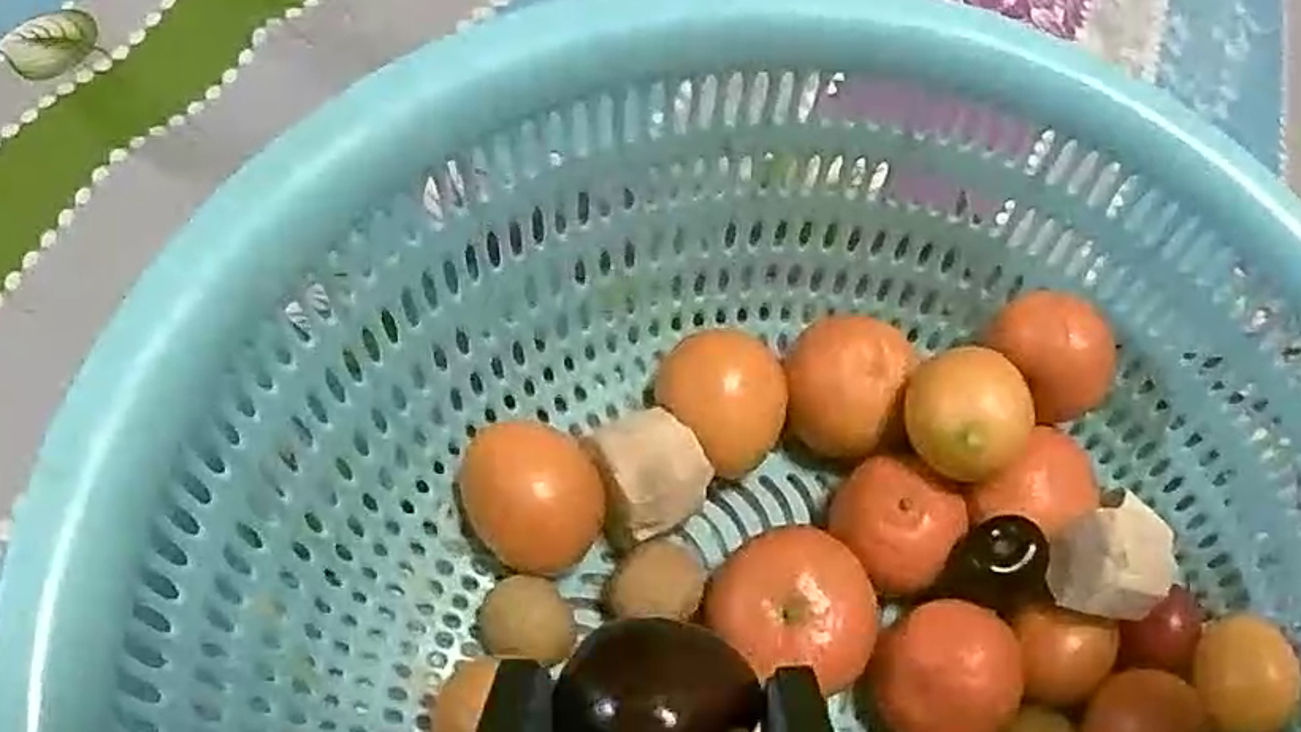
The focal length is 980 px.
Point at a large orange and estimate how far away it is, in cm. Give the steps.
Pixel: (791, 596)
Opposite edges: (740, 549), (864, 670)
Apparent size = √((864 − 740)² + (670 − 549)²) = 173 px
True size ≈ 4.4 cm
Distance = focal length × true size / apparent size = 980 × 4.4 / 173 = 24.9 cm
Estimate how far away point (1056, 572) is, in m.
0.245
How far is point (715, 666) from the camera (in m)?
0.122
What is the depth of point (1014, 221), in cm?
25.4
